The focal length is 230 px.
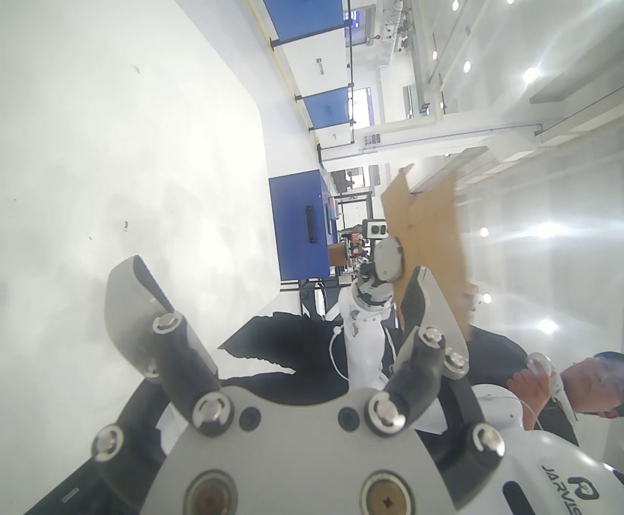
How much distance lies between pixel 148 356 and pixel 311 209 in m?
0.811

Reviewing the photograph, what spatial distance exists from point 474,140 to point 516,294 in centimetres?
356.2

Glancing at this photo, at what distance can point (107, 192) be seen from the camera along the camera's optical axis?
236 mm

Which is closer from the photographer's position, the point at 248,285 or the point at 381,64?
the point at 248,285

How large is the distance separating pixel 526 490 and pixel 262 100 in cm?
331.9

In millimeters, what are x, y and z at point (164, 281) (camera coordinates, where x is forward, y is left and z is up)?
(302, 182, -31)

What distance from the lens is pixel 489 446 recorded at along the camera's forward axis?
6.1 cm

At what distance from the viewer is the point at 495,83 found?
426.0 centimetres

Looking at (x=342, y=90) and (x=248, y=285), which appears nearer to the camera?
(x=248, y=285)

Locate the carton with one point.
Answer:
(428, 230)

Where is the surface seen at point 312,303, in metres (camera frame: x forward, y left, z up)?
(3.335, -0.135, -0.649)

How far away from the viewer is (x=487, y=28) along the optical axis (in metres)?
3.876

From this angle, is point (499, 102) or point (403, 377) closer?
point (403, 377)

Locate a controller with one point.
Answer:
(545, 362)

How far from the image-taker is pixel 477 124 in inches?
181.80

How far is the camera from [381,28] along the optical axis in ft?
16.234

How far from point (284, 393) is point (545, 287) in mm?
6090

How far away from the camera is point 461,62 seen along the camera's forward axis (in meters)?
4.719

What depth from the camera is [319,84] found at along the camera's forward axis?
4.038 metres
